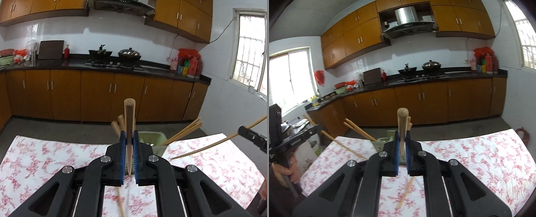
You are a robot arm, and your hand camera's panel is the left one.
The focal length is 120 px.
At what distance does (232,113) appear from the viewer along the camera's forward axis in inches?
53.21

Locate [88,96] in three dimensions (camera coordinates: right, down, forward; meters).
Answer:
(-0.519, -0.135, 1.379)

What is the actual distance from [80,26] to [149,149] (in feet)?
6.401

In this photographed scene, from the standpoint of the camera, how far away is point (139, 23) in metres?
1.602

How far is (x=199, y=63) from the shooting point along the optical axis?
1777mm

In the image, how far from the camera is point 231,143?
0.618 meters

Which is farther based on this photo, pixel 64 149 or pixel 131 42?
pixel 131 42

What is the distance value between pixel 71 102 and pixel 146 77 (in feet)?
3.106

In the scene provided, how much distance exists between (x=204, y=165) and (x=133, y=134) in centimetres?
50.6

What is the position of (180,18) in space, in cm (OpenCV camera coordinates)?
(70.4, -129.5, 135.4)

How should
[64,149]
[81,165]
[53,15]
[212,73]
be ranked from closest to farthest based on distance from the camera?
[81,165], [64,149], [53,15], [212,73]

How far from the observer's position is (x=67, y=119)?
1.435 m

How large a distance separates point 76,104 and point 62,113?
0.234 meters

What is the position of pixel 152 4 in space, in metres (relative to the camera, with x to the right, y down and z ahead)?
(0.291, -1.472, 1.299)

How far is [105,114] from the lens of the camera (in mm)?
1546

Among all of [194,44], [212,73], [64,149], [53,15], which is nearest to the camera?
[64,149]

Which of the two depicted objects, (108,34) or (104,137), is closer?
(104,137)

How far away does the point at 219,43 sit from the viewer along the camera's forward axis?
4.739 ft

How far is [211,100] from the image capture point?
68.20 inches

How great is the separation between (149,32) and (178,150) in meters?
1.819

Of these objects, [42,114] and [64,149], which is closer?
[64,149]

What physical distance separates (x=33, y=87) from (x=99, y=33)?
117.2 cm

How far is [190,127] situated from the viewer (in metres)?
0.282
